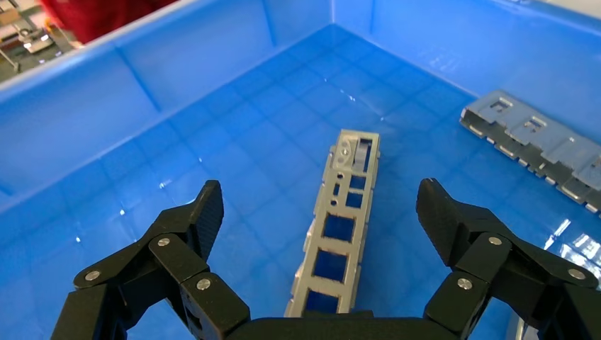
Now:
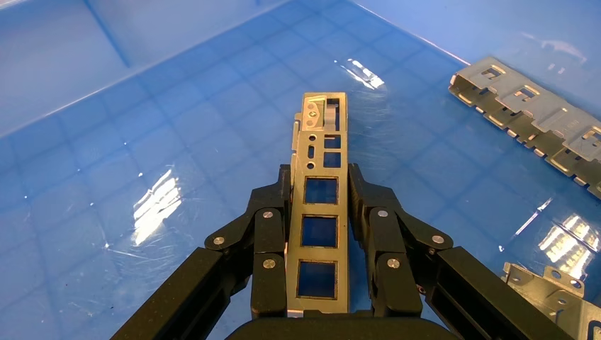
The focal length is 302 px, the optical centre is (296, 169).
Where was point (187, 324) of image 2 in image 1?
on the gripper
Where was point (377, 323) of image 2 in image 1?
on the gripper
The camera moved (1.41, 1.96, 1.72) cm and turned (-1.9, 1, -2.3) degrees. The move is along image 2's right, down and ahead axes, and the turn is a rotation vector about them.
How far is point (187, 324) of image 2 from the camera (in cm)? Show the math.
Match in image 1: it moves with the camera, so can't triangulate
Estimated depth ≈ 8.7 cm
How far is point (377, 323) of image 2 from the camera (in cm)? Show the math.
Match in image 1: it moves with the camera, so can't triangulate
Estimated depth ≈ 7.1 cm
